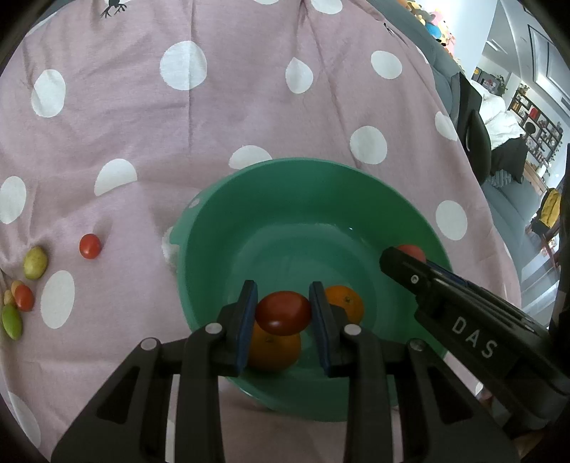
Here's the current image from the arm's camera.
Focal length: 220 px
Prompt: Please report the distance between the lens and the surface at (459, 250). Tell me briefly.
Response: The surface at (459, 250) sits about 27.7 cm away.

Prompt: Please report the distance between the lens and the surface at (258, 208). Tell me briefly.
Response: The surface at (258, 208) sits about 20.3 cm away.

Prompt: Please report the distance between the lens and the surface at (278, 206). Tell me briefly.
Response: The surface at (278, 206) sits about 21.7 cm away.

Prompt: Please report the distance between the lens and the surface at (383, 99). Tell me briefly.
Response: The surface at (383, 99) sits about 31.0 cm away.

